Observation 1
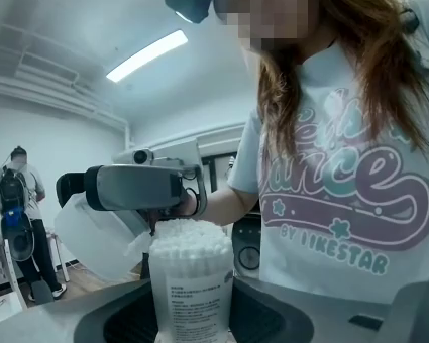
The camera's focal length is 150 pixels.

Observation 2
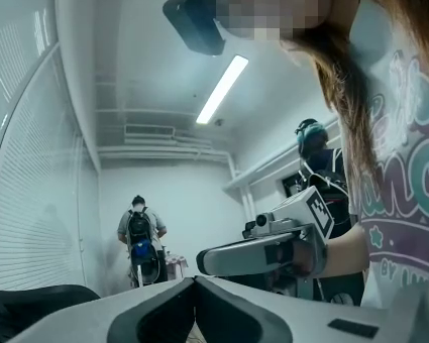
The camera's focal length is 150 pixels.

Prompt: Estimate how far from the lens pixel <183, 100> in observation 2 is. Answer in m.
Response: 2.73 m

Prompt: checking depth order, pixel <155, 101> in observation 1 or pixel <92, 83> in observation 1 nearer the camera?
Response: pixel <92, 83> in observation 1

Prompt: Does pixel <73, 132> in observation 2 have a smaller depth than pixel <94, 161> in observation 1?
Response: yes

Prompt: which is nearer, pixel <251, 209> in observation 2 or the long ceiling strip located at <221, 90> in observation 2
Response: the long ceiling strip located at <221, 90> in observation 2

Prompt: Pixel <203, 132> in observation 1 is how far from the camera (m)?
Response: 2.61 m

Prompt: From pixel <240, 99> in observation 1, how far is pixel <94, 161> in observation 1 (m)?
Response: 2.97 m

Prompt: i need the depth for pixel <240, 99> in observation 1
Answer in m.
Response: 2.79 m

